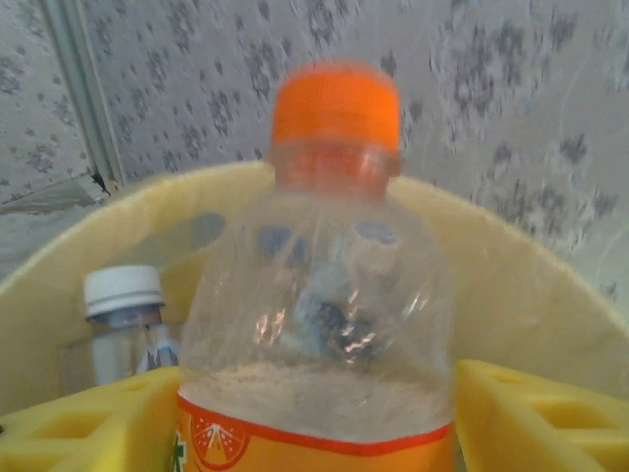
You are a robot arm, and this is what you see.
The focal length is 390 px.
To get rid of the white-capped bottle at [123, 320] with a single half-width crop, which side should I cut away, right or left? left
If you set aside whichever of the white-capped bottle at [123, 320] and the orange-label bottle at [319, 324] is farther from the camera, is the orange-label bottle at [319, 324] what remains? yes
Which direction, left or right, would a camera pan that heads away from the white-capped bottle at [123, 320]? right
